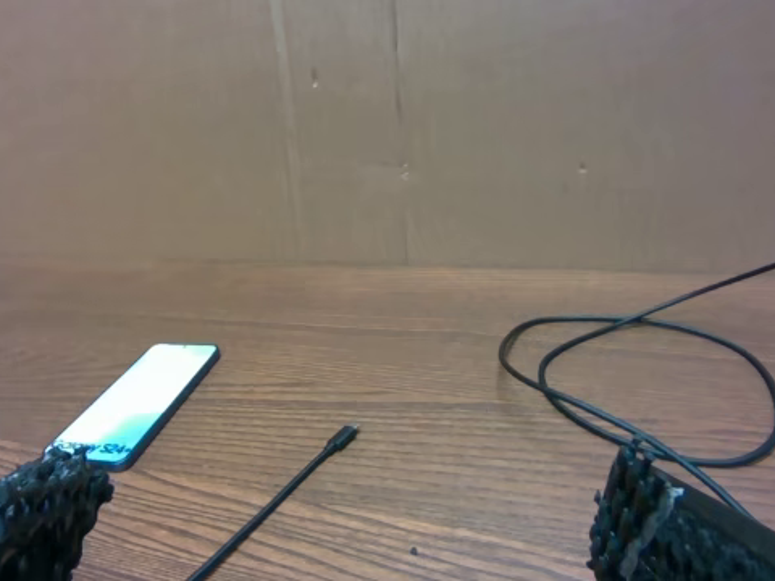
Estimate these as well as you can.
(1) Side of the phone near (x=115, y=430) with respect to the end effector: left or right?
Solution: Left, no doubt.
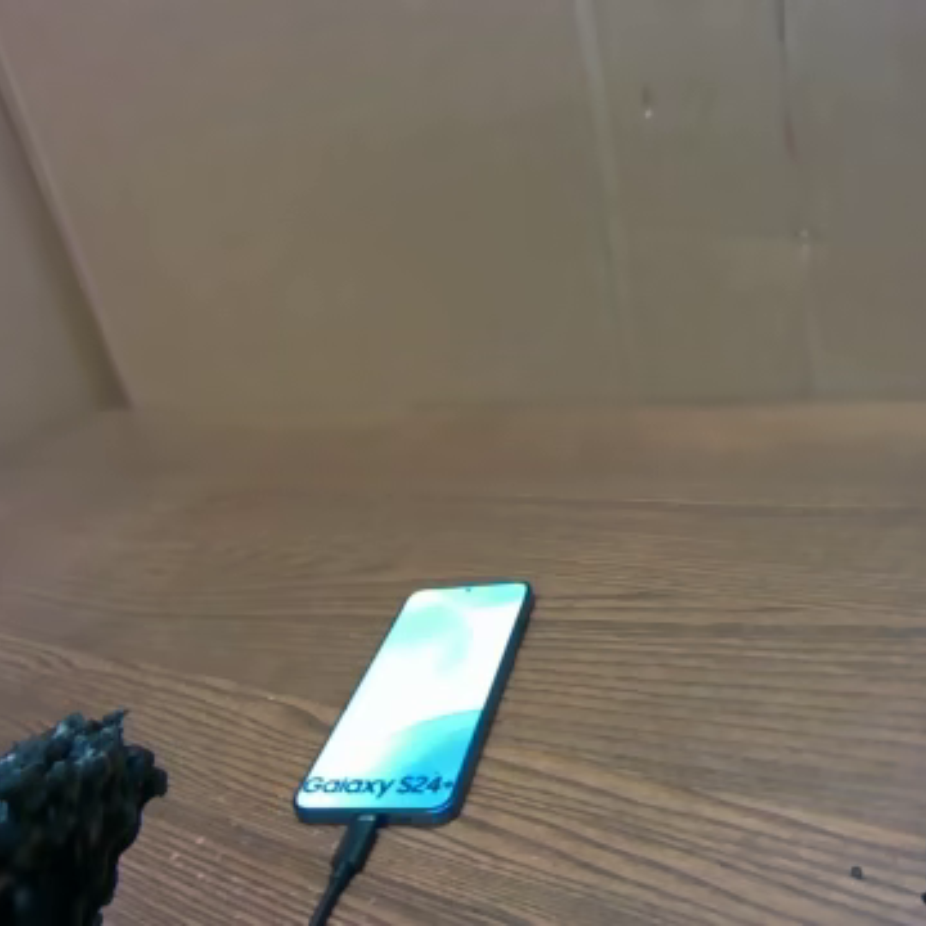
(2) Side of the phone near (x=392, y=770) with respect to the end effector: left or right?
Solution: Left, no doubt.
